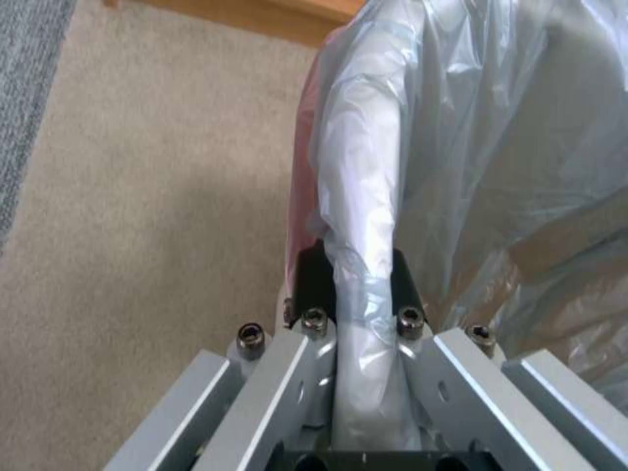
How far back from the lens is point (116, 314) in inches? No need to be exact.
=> ~13 in
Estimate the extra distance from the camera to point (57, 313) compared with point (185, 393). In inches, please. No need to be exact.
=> ~9 in
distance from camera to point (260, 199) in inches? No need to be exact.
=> ~16 in
